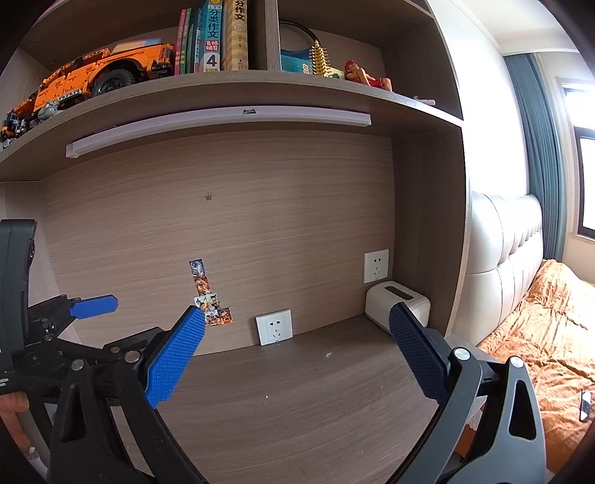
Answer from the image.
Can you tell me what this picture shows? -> Black gripper jaws with blue pads reach toward a mostly bare wood-grain desk nook with a shelf of toys and books above it, and a bed stands beside a window on the right.
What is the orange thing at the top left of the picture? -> It is a toy truck that looks built from plastic bricks.
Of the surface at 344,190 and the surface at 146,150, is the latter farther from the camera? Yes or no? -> no
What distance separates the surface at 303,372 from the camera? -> 426 mm
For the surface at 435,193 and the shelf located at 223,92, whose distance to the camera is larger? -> the surface at 435,193
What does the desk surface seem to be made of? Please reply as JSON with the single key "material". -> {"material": "wood or wood-look laminate"}
